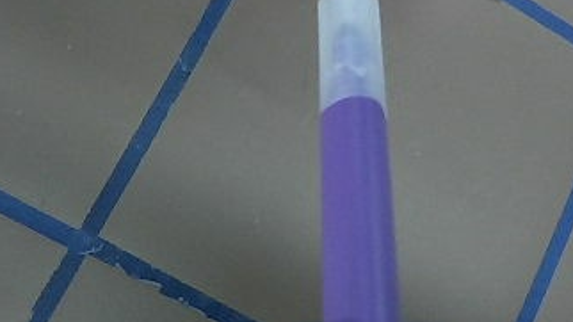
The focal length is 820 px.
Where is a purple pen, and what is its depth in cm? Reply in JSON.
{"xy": [360, 276], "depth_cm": 15.8}
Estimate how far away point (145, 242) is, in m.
0.419
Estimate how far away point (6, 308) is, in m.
0.402
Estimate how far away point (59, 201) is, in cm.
41.2
